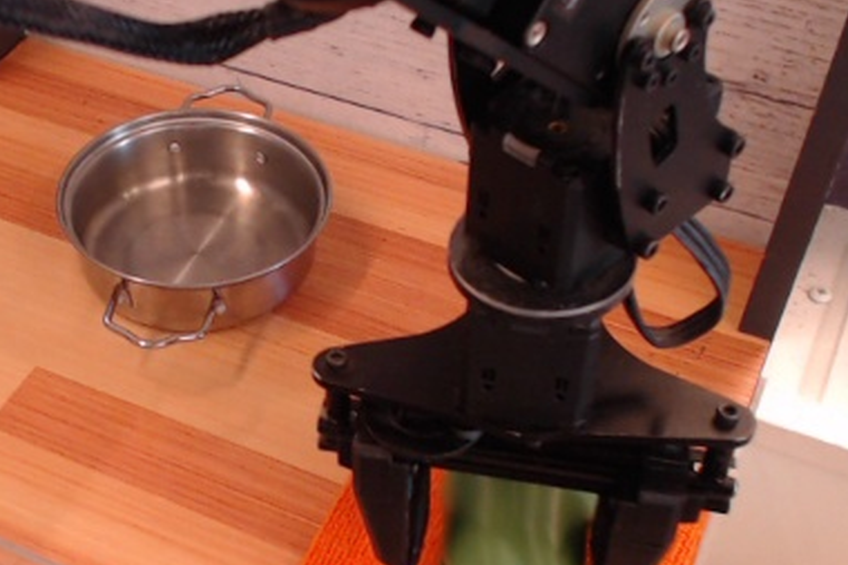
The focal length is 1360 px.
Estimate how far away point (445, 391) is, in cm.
32.7
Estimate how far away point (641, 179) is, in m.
0.259
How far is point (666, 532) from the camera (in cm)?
32.7
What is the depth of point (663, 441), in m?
0.315
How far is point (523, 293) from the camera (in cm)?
28.5
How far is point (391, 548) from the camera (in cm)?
36.1
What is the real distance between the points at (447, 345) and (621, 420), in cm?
4.6
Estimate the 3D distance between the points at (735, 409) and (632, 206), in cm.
8.0
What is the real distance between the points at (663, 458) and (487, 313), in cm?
6.8
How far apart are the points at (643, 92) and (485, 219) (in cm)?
5.4
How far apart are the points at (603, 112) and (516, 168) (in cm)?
2.1
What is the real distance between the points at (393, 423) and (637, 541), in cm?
6.6
